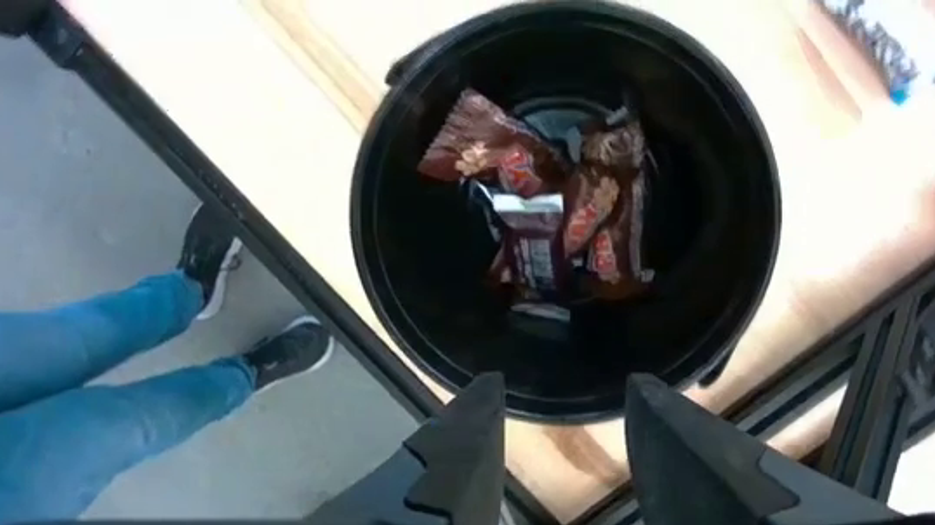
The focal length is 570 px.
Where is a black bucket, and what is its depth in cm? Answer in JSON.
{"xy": [565, 59], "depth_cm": 22.7}
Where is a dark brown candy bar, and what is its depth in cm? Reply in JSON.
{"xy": [487, 148], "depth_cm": 23.2}
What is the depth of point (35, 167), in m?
1.180
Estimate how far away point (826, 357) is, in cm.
30.2
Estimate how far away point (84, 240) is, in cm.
121.2
